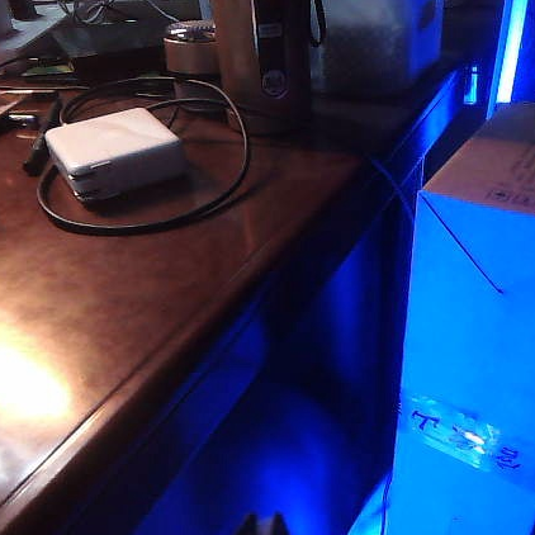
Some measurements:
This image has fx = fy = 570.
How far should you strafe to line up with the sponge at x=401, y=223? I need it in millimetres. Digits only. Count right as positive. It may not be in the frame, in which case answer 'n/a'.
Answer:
n/a
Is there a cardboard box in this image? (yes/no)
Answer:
yes
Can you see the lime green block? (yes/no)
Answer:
no
